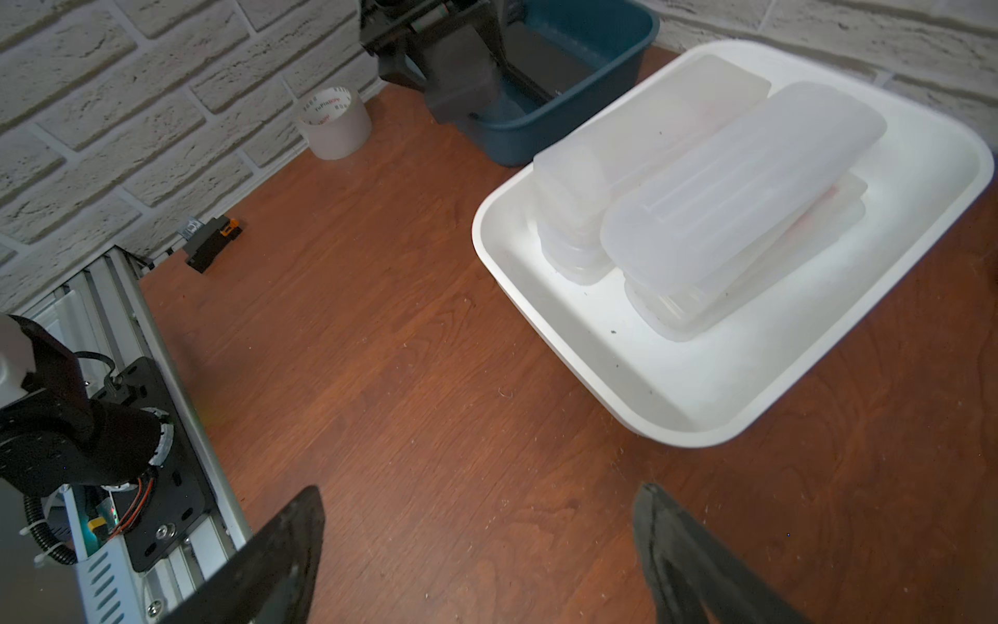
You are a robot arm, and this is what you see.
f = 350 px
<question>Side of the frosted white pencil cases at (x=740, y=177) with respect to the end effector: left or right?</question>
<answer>Right.</answer>
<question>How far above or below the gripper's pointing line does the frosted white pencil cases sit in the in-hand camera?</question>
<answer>5.2 cm up.</answer>
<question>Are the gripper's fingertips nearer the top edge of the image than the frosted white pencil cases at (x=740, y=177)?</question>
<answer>No.</answer>
